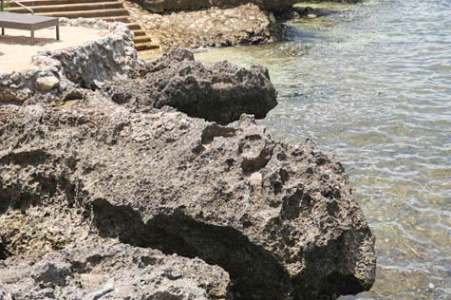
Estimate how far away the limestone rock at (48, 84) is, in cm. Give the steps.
Edge pixels: (34, 84), (59, 83)
Physical span ≈ 29.5 cm
Apparent span = sqrt((59 - 34)^2 + (84 - 83)^2) = 25 px
Focal length ≈ 590 px
Distance from the camera = focal length * physical span / apparent span = 590 * 29.5 / 25 = 696.2 cm
